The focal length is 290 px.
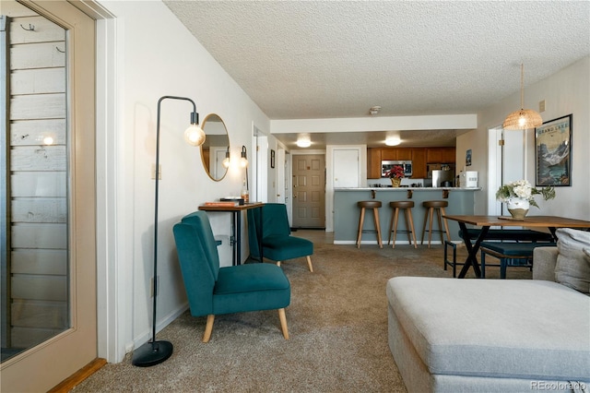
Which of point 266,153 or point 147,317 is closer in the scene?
point 147,317

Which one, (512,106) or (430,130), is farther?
(430,130)

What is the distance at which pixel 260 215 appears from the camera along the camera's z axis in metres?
3.11

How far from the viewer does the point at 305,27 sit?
237 centimetres

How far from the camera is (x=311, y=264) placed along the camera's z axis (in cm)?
362

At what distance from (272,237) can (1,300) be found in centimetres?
258

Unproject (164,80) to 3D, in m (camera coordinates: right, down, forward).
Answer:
(-0.93, -0.83, 2.06)

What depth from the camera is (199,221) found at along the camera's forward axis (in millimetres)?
1830

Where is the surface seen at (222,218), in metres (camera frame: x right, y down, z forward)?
(-0.78, 0.23, 3.10)

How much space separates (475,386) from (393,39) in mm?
2603

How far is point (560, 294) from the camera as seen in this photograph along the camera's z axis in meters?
1.40

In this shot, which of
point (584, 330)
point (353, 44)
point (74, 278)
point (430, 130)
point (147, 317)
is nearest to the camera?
point (584, 330)

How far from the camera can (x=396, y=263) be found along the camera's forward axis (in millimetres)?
3883

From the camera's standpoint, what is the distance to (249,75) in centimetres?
337

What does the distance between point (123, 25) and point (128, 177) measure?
0.86 m

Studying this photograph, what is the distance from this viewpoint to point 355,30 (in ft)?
7.97

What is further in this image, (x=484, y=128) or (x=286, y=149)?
(x=286, y=149)

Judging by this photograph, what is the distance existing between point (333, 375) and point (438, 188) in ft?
14.6

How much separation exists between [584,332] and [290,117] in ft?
16.1

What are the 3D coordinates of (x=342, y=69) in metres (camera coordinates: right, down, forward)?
(0.53, -1.42, 3.23)

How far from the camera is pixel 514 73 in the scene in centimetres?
334

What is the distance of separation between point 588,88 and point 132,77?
402 centimetres

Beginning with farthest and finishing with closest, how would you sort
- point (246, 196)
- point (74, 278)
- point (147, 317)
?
point (246, 196)
point (147, 317)
point (74, 278)
